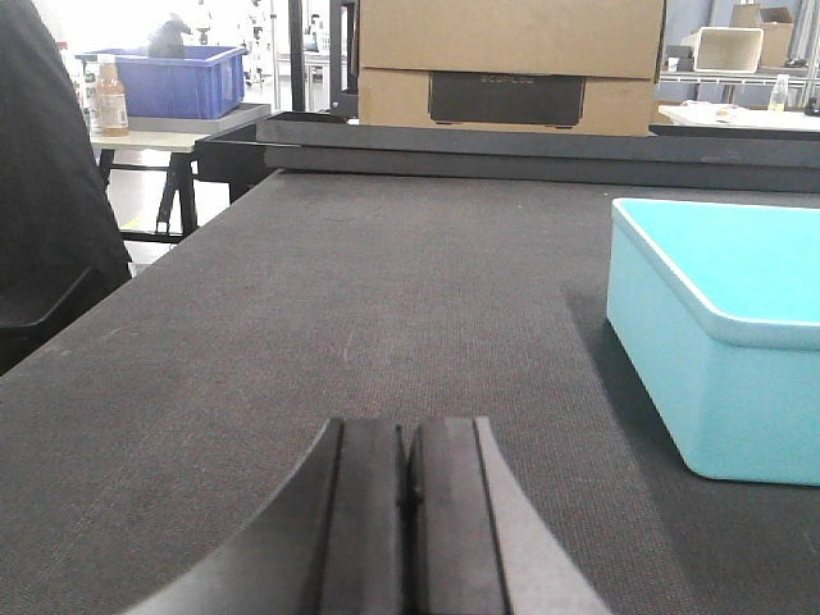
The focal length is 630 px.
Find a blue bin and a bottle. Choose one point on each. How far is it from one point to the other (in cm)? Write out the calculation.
Blue bin: at (197, 86), depth ≈ 158.6 cm
Bottle: at (109, 86), depth ≈ 149.5 cm
Difference in the image plane ≈ 18.0 cm
Depth difference = 158.6 - 149.5 = 9.1 cm
Straight-line distance = sqrt(difference in the image plane^2 + depth difference^2) = sqrt(18.0^2 + 9.1^2) = 20.2 cm
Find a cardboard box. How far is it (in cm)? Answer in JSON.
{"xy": [393, 96], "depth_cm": 101.1}
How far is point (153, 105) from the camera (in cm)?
158.5
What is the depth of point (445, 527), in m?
0.081
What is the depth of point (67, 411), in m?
0.395
